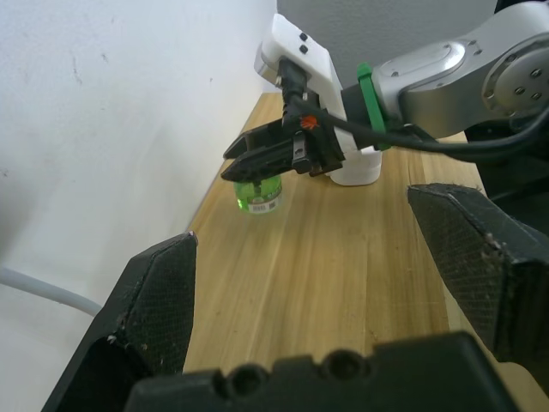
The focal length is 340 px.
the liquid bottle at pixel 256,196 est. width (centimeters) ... 4
